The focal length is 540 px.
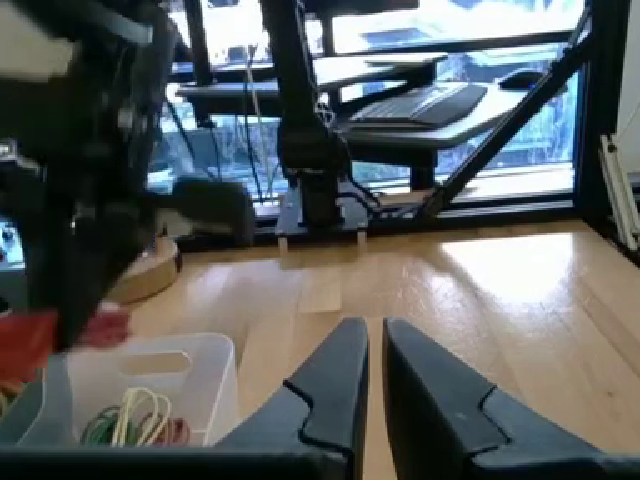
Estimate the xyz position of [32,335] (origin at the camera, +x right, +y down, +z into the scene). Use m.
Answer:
(-0.148, 0.049, 0.275)

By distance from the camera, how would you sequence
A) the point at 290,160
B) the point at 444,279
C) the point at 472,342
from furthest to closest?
the point at 290,160, the point at 444,279, the point at 472,342

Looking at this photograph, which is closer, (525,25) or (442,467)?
(442,467)

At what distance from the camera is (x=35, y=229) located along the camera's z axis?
0.28 meters

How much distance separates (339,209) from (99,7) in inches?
19.32

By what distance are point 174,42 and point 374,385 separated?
0.30 m

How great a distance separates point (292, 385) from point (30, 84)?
9.22 inches

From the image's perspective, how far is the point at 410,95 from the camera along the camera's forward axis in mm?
1248

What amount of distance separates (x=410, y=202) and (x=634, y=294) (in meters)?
0.32

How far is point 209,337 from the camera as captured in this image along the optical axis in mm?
412

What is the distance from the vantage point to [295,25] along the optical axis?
0.60 meters

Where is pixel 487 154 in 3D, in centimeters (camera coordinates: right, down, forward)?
(22.4, -11.5, 72.6)

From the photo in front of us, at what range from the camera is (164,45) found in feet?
1.08

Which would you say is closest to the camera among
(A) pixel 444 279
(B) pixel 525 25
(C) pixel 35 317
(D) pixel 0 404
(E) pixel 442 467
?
(E) pixel 442 467

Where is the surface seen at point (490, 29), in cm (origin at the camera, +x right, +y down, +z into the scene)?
(98.0, -121.2, 310.5)

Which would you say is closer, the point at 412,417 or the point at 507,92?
the point at 412,417

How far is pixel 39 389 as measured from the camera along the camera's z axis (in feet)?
1.23

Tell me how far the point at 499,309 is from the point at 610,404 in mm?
153

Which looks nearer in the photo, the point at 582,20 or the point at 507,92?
the point at 582,20

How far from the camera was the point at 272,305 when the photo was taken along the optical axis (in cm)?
59.0

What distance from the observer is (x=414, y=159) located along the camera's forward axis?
973mm

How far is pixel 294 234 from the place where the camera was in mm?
725

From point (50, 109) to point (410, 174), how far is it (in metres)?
0.83
